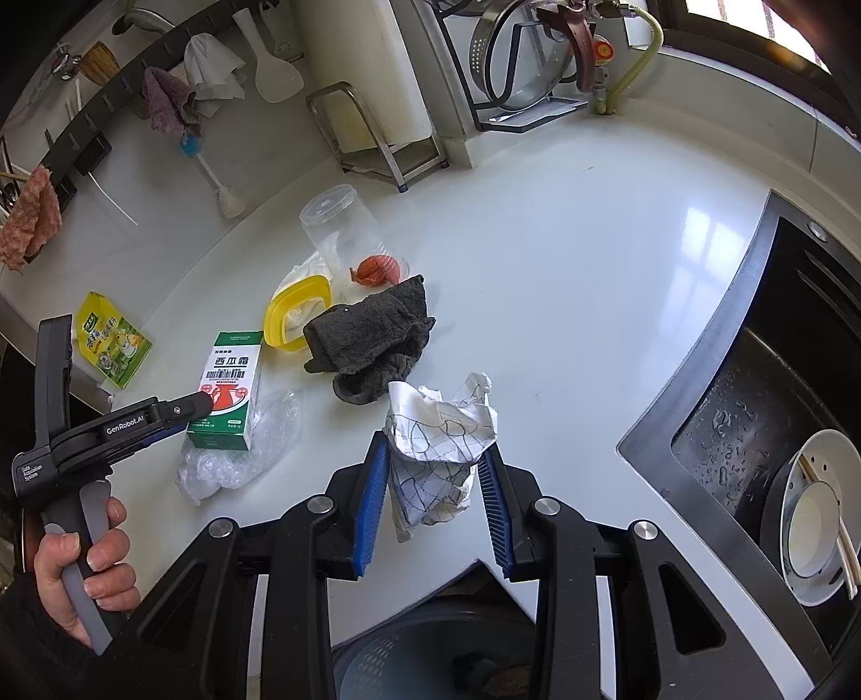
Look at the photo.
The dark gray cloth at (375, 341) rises 4 centimetres from the work surface.
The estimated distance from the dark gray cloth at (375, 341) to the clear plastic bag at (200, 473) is 18 centimetres.
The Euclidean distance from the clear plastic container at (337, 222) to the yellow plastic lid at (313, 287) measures 8 centimetres.
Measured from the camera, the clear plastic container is 23 centimetres away.
